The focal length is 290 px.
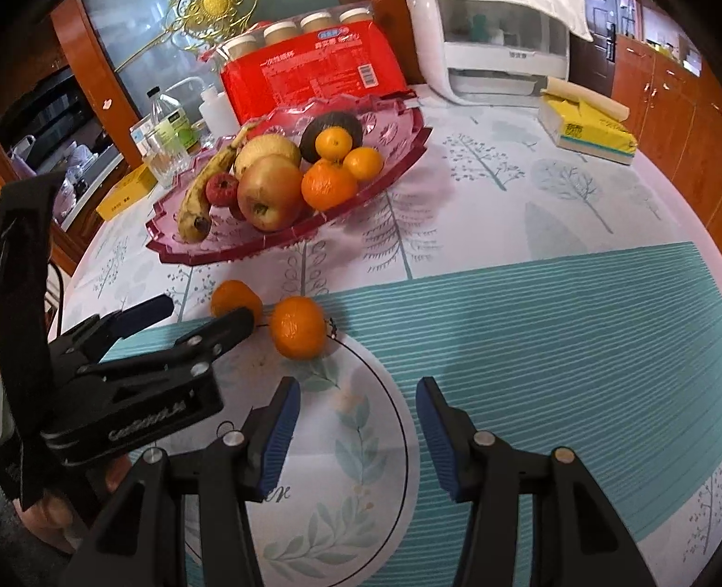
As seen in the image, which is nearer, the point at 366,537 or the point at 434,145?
the point at 366,537

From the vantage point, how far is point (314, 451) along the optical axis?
0.147m

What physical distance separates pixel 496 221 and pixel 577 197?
11.4 cm

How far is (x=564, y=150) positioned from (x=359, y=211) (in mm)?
293

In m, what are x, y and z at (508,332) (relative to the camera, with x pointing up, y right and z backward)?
(-0.024, 0.094, -0.165)

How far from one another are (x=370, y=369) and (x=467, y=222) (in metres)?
0.146

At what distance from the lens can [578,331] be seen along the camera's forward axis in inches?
5.99

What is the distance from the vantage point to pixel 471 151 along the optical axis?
11.25 inches

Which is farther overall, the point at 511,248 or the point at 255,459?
the point at 511,248

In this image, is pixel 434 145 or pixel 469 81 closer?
pixel 434 145

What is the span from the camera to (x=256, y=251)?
0.146 m

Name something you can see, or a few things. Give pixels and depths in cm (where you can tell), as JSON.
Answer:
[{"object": "round table", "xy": [566, 286], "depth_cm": 17.2}, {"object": "glass-fronted cabinet", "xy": [137, 48]}]

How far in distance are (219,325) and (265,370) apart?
0.064 meters

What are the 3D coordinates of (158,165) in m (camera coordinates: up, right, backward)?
(0.234, -0.357, -0.377)

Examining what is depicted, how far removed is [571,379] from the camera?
0.450ft

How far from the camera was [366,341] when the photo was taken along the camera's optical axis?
182 mm

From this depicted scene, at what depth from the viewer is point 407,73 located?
1.509 feet

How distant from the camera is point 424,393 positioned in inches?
4.20
